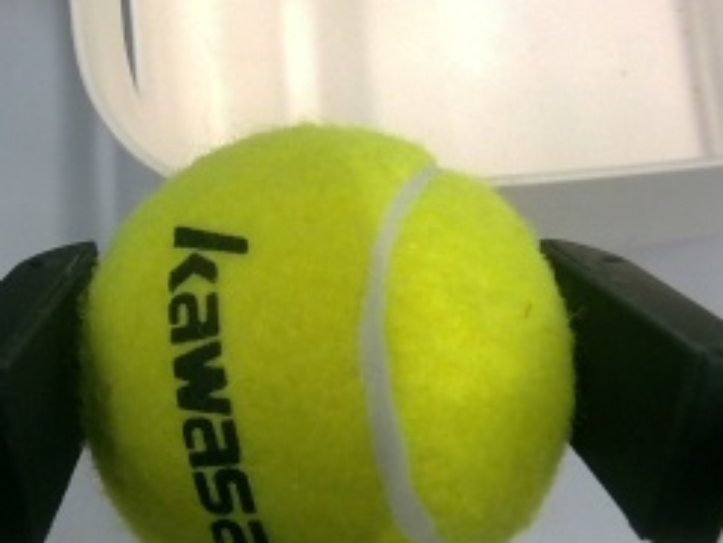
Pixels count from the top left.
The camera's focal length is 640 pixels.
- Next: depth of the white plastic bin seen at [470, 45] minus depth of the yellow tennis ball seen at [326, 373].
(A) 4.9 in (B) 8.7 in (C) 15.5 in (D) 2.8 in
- (B) 8.7 in
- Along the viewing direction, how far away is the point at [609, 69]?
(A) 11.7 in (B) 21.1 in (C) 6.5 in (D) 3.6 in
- (A) 11.7 in
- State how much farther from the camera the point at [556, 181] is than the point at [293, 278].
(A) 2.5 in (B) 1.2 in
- (A) 2.5 in
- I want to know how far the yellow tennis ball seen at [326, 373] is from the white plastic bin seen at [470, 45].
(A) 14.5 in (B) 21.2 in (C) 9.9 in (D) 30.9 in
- (C) 9.9 in
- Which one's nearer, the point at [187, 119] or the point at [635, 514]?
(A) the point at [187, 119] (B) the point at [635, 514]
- (B) the point at [635, 514]
